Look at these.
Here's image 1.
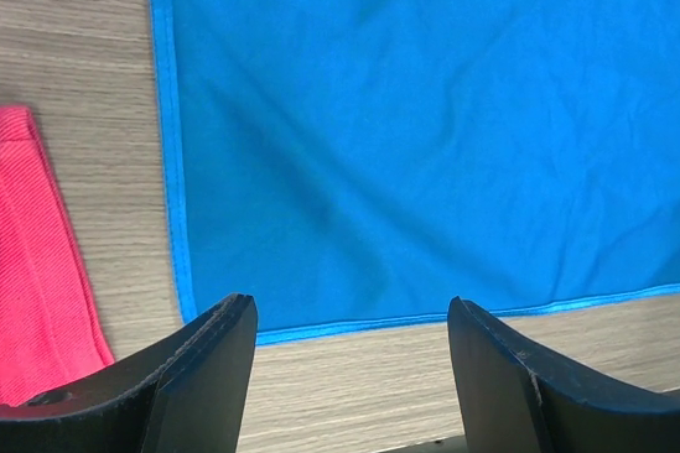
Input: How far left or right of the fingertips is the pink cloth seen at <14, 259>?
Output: My estimate is 14.2 centimetres left.
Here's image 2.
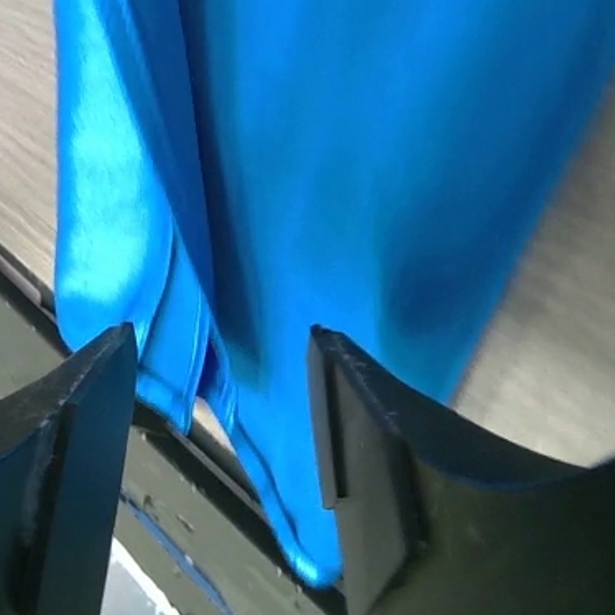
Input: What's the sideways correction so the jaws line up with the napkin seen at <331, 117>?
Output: Roughly 2.7 centimetres right for the napkin seen at <331, 117>.
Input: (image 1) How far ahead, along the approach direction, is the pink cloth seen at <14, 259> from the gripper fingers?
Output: 4.6 centimetres forward.
